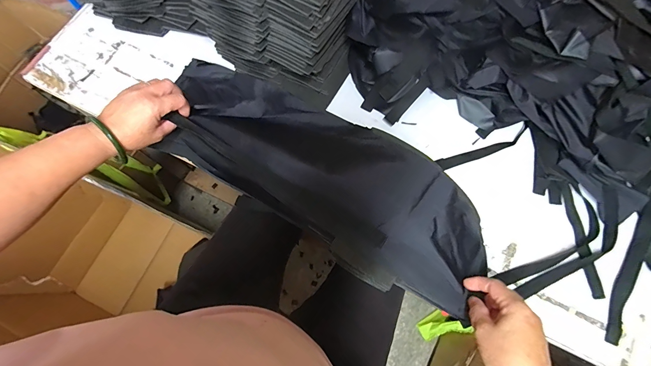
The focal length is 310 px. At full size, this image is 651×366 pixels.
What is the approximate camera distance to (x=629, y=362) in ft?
1.44

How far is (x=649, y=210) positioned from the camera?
0.49 meters

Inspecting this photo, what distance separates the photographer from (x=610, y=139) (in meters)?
0.48

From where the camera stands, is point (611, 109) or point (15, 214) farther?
point (611, 109)

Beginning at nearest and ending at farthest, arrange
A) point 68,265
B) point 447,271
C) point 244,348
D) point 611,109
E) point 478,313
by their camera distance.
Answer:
point 244,348 < point 478,313 < point 447,271 < point 611,109 < point 68,265

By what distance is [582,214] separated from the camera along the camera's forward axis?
490 millimetres

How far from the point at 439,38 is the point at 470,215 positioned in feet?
0.97

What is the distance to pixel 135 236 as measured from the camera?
45.91 inches

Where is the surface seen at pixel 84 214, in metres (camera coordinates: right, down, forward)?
(-0.823, 0.107, 1.051)

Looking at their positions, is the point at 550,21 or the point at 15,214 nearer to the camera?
the point at 15,214

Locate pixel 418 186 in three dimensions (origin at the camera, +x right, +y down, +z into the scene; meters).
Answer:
(0.134, 0.005, 0.445)

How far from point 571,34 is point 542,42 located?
0.04 meters

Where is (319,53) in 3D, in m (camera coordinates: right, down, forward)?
(-0.008, -0.196, 0.464)

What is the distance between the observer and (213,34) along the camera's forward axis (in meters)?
0.48

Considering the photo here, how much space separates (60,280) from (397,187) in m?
1.21

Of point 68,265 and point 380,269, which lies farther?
point 68,265

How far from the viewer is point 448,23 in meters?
0.50

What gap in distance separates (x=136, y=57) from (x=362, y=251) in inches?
20.86

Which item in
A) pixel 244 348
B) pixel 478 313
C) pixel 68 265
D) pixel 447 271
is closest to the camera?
pixel 244 348

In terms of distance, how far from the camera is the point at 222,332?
0.33 m

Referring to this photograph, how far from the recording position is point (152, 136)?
42.6 centimetres

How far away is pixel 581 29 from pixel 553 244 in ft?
1.11

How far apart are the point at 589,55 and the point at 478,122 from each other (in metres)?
0.18
